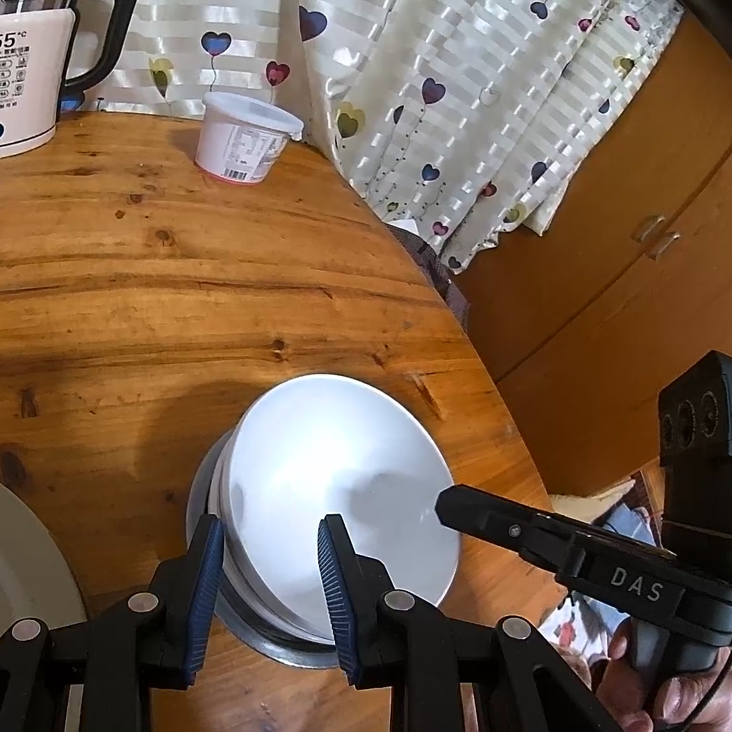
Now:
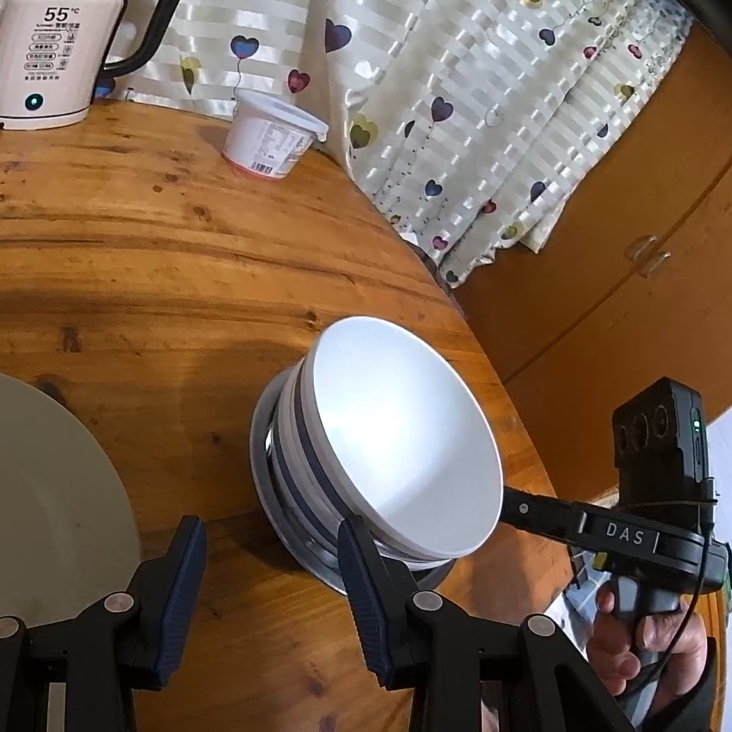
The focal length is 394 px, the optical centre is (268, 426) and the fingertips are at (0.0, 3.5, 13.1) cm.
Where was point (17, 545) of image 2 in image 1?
out of view
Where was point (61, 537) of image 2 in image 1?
[17, 611]
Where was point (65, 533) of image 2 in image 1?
[19, 607]
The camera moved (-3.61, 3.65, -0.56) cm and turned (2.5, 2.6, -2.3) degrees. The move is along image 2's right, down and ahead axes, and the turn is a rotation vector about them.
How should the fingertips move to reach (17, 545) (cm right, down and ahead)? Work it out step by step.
Match in image 1: out of view, so can't triangulate
Estimated depth ≈ 11.4 cm
Right of the camera ≈ -8.8 cm
Down from the camera ≈ 4.2 cm
Offset = (right, down, depth) − fingertips = (-8.8, 4.2, 11.4) − (0.0, 3.5, 13.1) = (-8.8, 0.7, -1.7) cm
If I closed now, would that point be between the fingertips? no
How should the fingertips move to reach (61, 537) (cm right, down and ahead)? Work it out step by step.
Match in image 1: (17, 611)
Lens distortion: too large to triangulate
Estimated depth ≈ 12.0 cm
Right of the camera ≈ -7.2 cm
Down from the camera ≈ 3.9 cm
Offset = (right, down, depth) − fingertips = (-7.2, 3.9, 12.0) − (0.0, 3.5, 13.1) = (-7.2, 0.4, -1.1) cm
If I closed now, would that point be between the fingertips? no
